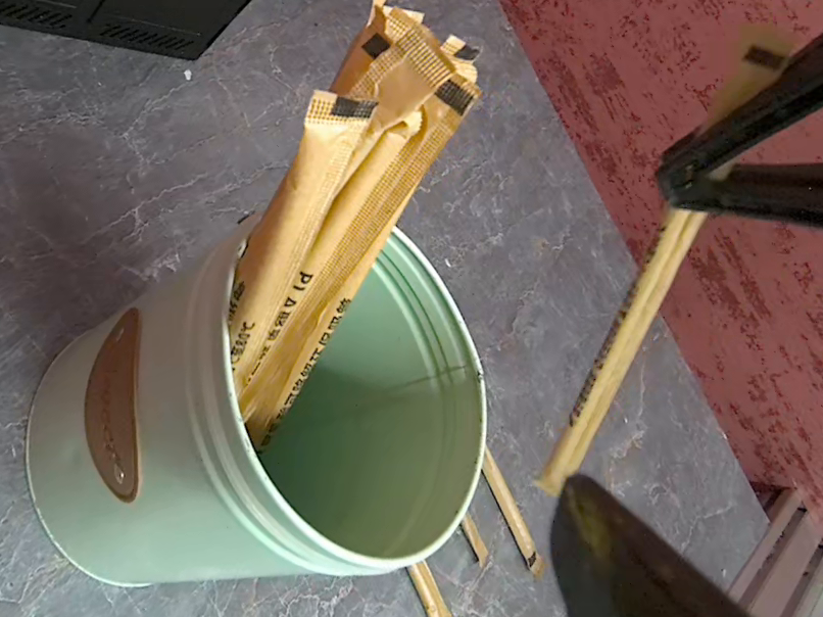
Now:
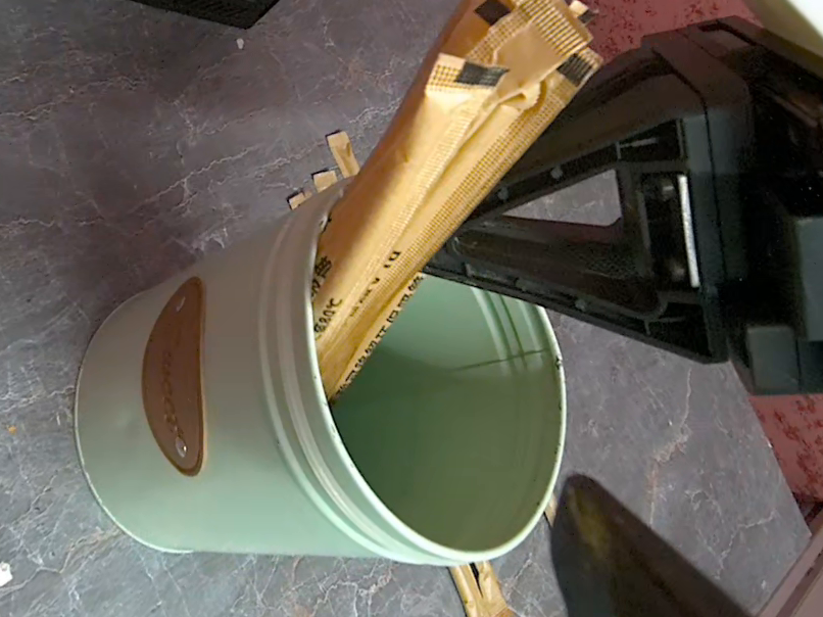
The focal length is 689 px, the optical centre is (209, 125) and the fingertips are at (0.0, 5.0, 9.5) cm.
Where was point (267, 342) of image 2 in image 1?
[190, 369]
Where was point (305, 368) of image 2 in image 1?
[223, 393]
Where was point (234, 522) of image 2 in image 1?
[173, 545]
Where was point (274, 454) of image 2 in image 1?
[201, 478]
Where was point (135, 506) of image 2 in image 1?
[81, 535]
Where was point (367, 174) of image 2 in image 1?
[275, 201]
